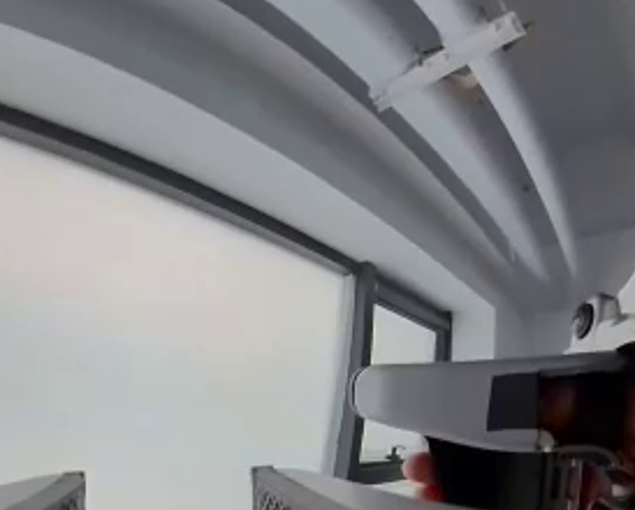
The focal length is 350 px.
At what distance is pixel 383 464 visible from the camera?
1.46 meters

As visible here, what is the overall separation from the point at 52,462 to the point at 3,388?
230mm

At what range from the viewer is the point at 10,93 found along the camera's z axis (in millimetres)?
582

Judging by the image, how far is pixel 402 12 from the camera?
2.727 feet

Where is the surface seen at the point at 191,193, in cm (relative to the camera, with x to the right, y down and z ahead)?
(-35.7, -18.9, 98.6)

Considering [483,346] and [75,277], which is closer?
[75,277]

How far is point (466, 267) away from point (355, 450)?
97.8 centimetres

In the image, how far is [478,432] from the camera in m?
0.12

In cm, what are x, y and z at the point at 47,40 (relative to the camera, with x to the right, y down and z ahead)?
(-46.6, -44.6, 49.2)

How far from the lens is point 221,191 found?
3.470ft

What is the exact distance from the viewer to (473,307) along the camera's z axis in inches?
78.47

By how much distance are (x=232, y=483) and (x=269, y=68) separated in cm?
124.0

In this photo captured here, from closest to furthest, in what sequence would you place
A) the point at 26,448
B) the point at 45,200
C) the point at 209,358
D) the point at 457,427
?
the point at 457,427 → the point at 26,448 → the point at 45,200 → the point at 209,358

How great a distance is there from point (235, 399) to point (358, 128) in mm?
935

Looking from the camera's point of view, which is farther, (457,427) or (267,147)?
(267,147)

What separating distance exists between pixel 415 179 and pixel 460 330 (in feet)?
3.52

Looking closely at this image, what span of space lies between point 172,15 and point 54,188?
0.54m

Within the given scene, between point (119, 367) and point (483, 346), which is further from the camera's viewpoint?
point (483, 346)

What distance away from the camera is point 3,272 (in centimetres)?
59.1

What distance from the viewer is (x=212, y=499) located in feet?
2.95

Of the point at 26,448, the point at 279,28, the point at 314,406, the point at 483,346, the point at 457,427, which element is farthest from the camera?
the point at 483,346

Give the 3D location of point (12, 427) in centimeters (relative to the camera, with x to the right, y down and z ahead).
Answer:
(-66.8, 40.2, 52.8)

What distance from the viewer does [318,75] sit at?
96.0 centimetres
